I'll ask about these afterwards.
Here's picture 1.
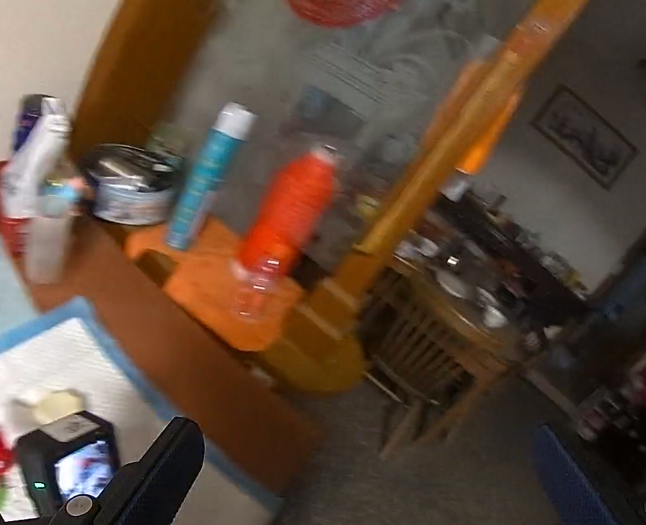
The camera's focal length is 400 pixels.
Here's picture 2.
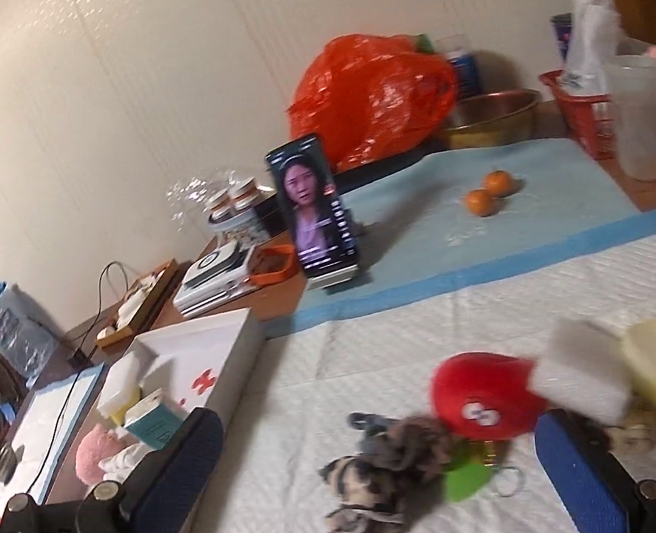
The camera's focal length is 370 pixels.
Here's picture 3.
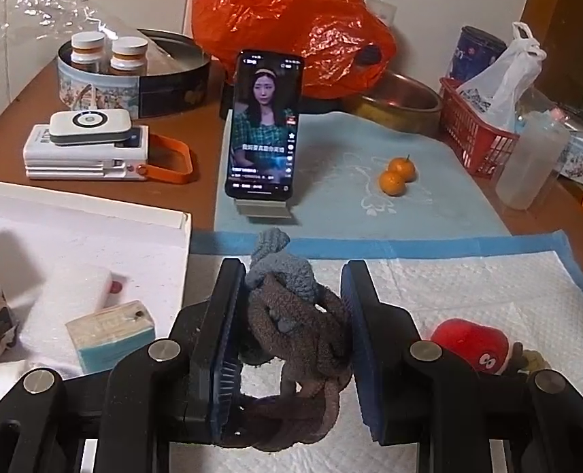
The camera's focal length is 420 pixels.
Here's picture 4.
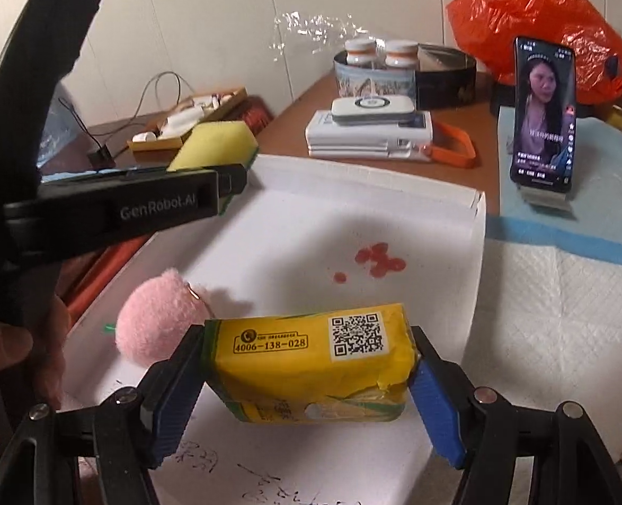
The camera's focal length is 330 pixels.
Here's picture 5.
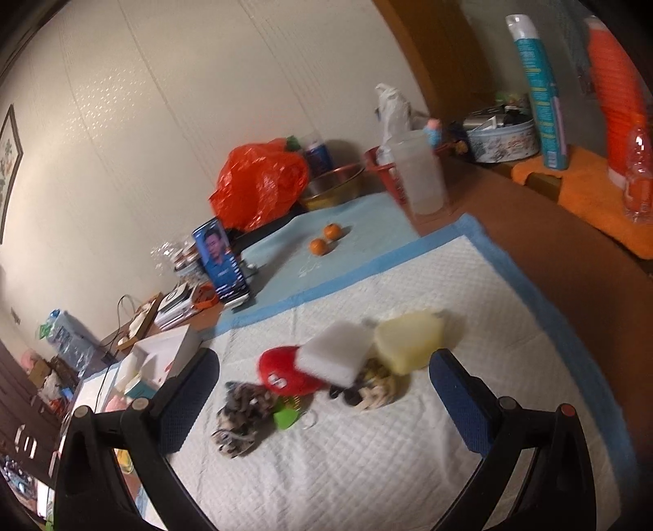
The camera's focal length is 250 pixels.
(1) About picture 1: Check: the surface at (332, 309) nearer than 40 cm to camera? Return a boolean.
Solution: False
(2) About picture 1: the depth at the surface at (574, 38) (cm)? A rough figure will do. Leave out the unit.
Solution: 258
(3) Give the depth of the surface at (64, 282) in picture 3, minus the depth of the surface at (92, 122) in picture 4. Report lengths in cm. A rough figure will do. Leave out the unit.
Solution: -82
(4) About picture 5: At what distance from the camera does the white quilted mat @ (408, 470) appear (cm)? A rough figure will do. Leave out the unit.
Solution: 15
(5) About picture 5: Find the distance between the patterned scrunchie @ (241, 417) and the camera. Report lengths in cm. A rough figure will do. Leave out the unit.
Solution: 22
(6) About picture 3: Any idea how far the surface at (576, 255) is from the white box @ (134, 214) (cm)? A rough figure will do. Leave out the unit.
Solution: 59
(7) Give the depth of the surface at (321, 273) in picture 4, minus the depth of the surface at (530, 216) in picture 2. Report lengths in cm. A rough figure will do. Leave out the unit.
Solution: -11
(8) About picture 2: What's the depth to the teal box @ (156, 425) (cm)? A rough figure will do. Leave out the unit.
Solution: 28
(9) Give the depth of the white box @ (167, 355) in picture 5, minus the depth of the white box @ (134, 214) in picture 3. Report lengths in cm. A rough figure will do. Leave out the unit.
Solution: 7
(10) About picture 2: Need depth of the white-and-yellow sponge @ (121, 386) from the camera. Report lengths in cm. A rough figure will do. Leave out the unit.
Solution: 39
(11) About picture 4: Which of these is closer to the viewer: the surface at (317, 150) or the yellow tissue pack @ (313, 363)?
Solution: yellow tissue pack @ (313, 363)
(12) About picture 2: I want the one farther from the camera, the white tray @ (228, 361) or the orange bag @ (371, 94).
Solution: orange bag
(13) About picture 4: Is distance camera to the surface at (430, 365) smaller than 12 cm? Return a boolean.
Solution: True
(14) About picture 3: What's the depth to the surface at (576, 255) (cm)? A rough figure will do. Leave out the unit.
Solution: 52
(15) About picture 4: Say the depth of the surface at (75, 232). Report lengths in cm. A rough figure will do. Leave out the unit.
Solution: 8
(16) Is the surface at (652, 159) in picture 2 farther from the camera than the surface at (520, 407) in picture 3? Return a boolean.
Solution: True
